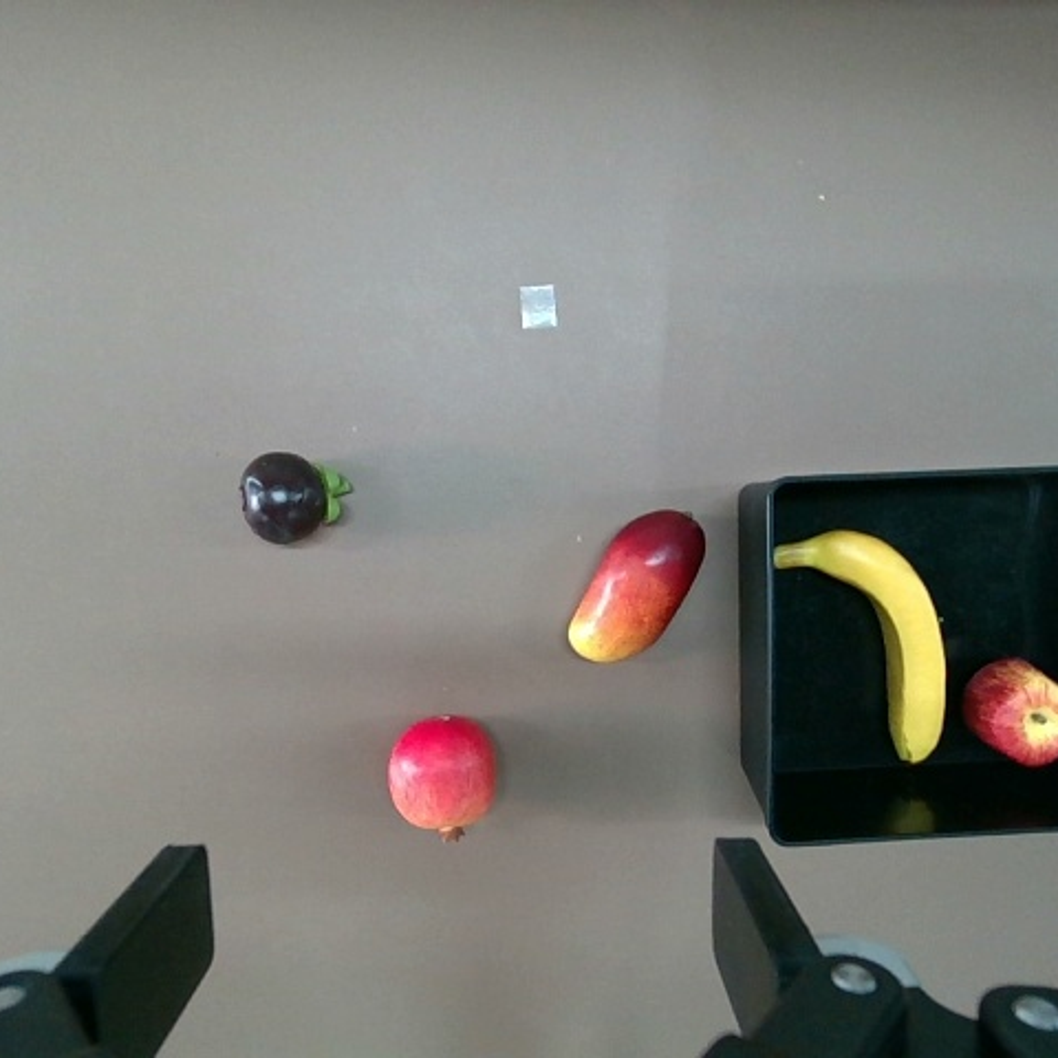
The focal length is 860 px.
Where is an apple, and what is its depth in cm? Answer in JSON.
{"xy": [1021, 713], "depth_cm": 58.7}
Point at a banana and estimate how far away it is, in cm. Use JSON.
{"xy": [902, 642], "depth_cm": 60.2}
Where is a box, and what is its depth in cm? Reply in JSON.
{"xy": [754, 660], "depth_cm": 58.9}
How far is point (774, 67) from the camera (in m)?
0.592
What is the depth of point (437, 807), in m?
0.578
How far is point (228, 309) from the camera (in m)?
0.602
